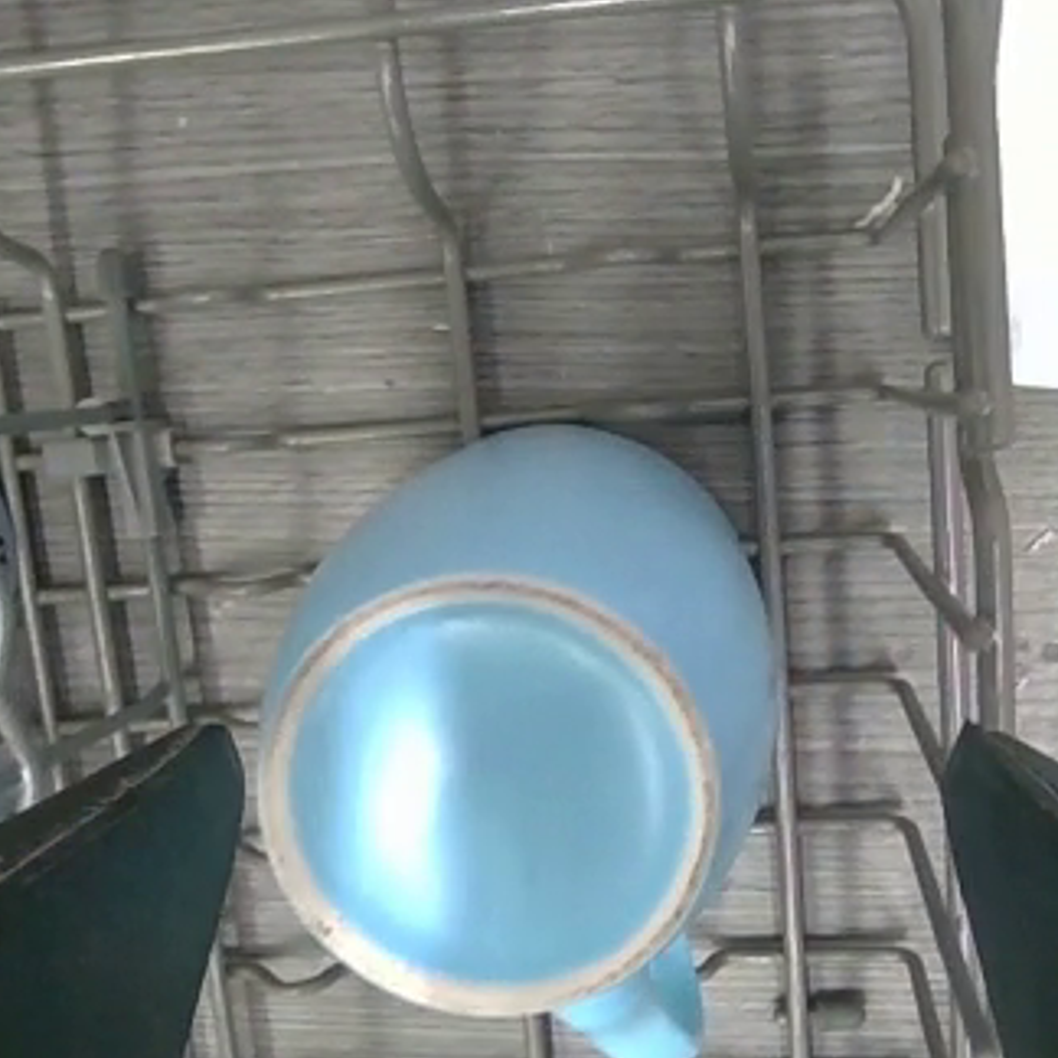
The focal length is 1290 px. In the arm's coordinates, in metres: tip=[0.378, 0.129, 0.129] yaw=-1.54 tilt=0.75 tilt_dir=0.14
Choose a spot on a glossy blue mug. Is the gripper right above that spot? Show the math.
Glossy blue mug: pixel (494, 752)
Going straight down, the gripper lands at: (592, 746)
Offset right in the picture ≈ -0.012 m
Offset up in the picture ≈ -0.001 m
Picture right, in the arm's axes = (cos(yaw), sin(yaw)) = (cos(-1.54), sin(-1.54)) = (0.031, -1.000)
Picture up, in the arm's axes = (-sin(yaw), cos(yaw)) = (1.000, 0.031)
Move = offset right × picture right + offset up × picture up = -0.012 × (0.031, -1.000) + (-0.001) × (1.000, 0.031) = (-0.001, 0.012) m
New position = tip + move = (0.378, 0.129) + (-0.001, 0.012) = (0.377, 0.141) m
Distance to move = √((-0.001)² + 0.012²) = 0.012 m
Lined up (within 0.02 m)? 0.012 < 0.02, so yes
